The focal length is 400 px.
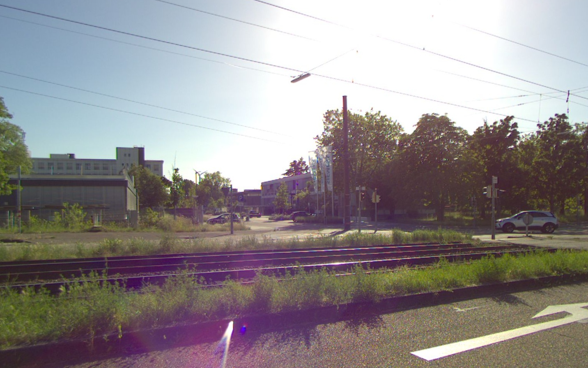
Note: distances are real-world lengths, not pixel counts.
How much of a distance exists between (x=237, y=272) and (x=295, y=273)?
4.30 ft

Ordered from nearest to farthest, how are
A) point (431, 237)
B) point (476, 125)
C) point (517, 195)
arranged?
1. point (431, 237)
2. point (476, 125)
3. point (517, 195)

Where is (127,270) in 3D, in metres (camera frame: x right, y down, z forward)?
(-3.81, 1.90, 9.07)

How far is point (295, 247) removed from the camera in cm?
1424

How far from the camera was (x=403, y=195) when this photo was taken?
2057 inches

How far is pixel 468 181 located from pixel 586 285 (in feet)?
133

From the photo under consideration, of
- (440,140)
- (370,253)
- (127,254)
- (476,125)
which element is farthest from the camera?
(440,140)

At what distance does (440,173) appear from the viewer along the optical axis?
44.3 m

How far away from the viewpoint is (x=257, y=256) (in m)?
11.0

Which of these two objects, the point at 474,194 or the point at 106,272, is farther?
the point at 474,194

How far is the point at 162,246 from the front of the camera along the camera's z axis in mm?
12325

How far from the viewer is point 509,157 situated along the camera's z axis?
50.5 m

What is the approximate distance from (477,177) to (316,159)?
21.2 m

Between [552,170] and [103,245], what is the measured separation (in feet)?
188

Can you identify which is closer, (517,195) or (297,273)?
(297,273)

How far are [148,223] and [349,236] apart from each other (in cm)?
1586

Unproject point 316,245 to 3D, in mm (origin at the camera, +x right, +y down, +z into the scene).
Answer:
(828, 2171, 14724)

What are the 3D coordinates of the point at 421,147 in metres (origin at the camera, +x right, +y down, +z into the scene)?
(14.71, -3.98, 47.19)

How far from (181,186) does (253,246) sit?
69.7 ft

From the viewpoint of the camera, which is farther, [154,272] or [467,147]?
[467,147]

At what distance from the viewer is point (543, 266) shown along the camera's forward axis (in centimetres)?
865

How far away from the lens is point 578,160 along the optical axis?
52.7 meters

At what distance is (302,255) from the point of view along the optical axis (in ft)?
38.5
